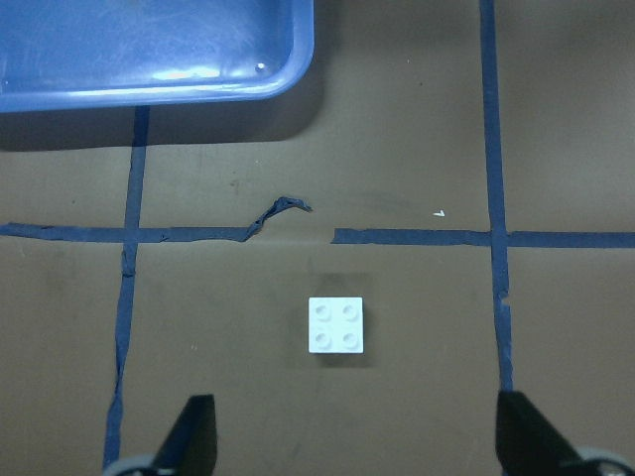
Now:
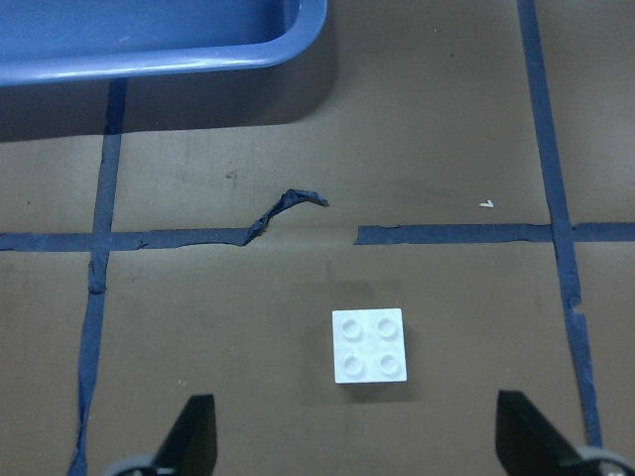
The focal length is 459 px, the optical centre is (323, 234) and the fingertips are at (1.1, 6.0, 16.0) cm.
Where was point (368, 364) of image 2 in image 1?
[334, 339]
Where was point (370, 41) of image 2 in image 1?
[352, 70]
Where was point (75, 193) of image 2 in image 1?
[110, 195]
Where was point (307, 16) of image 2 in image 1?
[297, 55]
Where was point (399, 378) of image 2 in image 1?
[356, 350]
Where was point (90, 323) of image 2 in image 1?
[124, 300]
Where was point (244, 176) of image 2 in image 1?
[245, 184]
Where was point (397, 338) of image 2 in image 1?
[357, 320]
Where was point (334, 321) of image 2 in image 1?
[310, 306]
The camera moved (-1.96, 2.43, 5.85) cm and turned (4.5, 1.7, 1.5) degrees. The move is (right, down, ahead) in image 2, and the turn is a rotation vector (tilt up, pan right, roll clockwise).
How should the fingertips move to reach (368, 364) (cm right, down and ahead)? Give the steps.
Same point in image 1: (334, 339)
Lens distortion: small
With the camera's turn undone = (334, 339) rotated by (-4.5, -1.7, -1.5) degrees = (324, 378)
Shift in x = 324 − 368 = -44 px
Pixels from centre = 324 − 323 = 1 px
Depth = (focal length × move right − pixels from centre × move ahead) ÷ shift = (459 × (-1.96) − 1 × 5.85) ÷ (-44) = (-899.64 − 5.85) ÷ (-44) = -905.49 ÷ (-44) = 20.6 cm
Right of the camera = (x − centre x) × depth ÷ focal length = (368 − 323) × 20.6 ÷ 459 = 2.0 cm
Down from the camera = (y − centre y) × depth ÷ focal length = (364 − 234) × 20.6 ÷ 459 = 5.8 cm
From the fingertips = (right, down, depth) − fingertips = (2.0, 5.8, 20.6) − (1.1, 6.0, 16.0) = (0.9, -0.2, 4.6) cm
Between the fingers? no
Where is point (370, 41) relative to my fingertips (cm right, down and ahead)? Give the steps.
Same point in image 1: (352, 70)
Lens distortion: small
With the camera's turn undone = (352, 70) rotated by (-4.5, -1.7, -1.5) degrees = (334, 109)
Shift in y = 109 − 41 = 68 px
Pixels from centre = 109 − 234 = -125 px
Depth = (focal length × move down − pixels from centre × move ahead) ÷ shift = (459 × 2.43 − (-125) × 5.85) ÷ 68 = (1115.37 − (-731.25)) ÷ 68 = 1846.62 ÷ 68 = 27.2 cm
Right of the camera = (x − centre x) × depth ÷ focal length = (370 − 323) × 27.2 ÷ 459 = 2.8 cm
Down from the camera = (y − centre y) × depth ÷ focal length = (41 − 234) × 27.2 ÷ 459 = -11.4 cm
From the fingertips = (right, down, depth) − fingertips = (2.8, -11.4, 27.2) − (1.1, 6.0, 16.0) = (1.7, -17.4, 11.2) cm
Between the fingers? no
